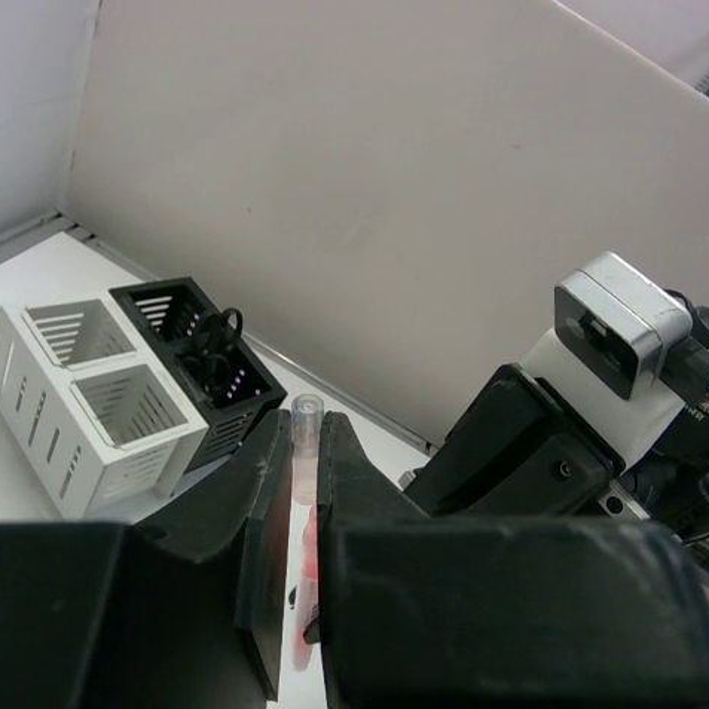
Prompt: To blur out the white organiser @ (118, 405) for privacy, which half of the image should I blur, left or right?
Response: Left

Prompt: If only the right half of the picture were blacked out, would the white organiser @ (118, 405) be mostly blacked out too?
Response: No

